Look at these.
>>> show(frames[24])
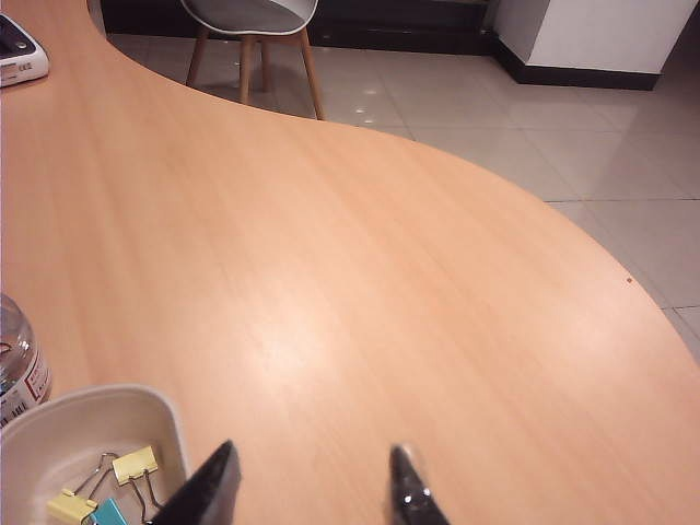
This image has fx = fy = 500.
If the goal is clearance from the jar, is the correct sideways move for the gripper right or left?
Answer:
right
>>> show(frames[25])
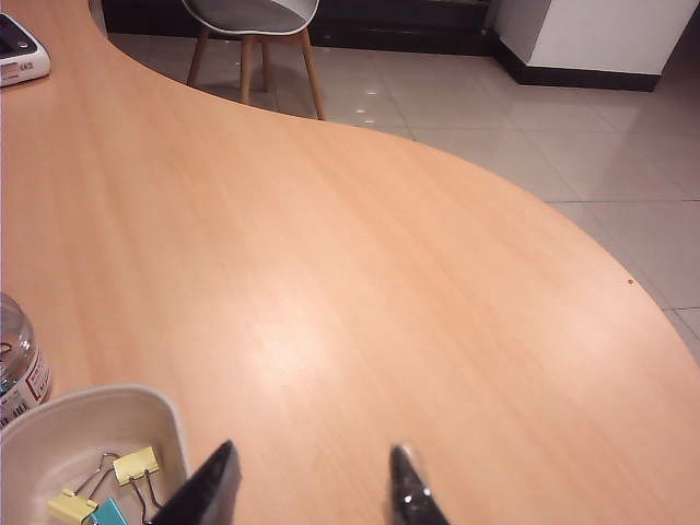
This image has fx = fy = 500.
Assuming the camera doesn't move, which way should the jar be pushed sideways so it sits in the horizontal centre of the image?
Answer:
right
